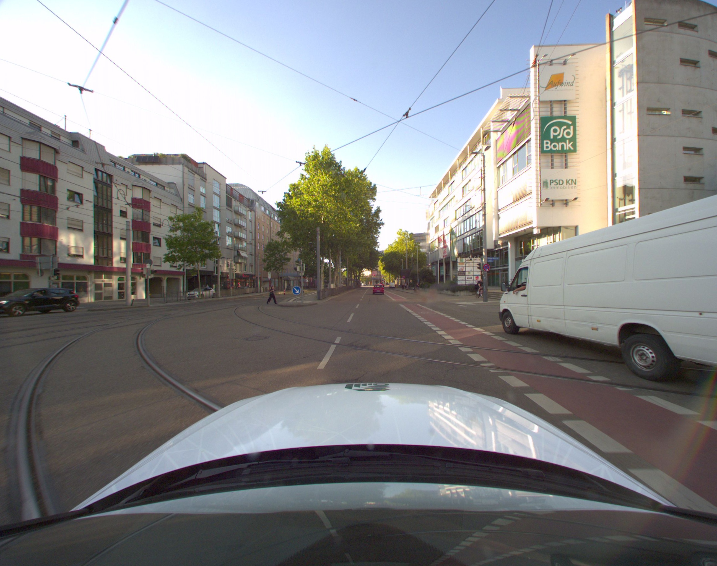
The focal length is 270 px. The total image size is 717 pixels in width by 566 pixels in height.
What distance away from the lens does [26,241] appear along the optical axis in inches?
911

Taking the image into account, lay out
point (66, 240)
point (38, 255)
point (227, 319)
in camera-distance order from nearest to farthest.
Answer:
point (227, 319) → point (38, 255) → point (66, 240)

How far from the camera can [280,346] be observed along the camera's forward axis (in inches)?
266

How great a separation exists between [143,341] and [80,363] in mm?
2247

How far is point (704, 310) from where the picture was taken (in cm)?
336

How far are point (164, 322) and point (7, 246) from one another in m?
23.4

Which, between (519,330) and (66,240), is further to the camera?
(66,240)

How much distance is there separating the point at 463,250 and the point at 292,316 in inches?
1727

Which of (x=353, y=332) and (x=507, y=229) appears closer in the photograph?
(x=353, y=332)

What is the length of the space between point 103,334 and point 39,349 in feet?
6.97

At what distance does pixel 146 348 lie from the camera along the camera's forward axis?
685cm

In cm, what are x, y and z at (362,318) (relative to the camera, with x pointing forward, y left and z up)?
(1191, 6, -162)

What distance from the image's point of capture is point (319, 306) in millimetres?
17890

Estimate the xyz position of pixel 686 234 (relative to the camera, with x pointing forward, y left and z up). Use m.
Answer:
(3.64, -4.37, 0.63)

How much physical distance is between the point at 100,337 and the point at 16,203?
2660 centimetres

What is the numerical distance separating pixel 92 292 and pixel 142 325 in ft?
89.0

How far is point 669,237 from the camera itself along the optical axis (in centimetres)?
385

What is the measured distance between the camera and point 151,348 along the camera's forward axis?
6.75m

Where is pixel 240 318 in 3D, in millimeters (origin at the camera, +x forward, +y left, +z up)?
(12712, 5844, -1720)

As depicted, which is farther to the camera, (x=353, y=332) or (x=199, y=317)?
(x=199, y=317)

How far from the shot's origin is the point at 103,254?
30.1 meters

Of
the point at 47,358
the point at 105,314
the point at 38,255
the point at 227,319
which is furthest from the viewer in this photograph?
the point at 38,255

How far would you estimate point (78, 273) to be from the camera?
2733cm
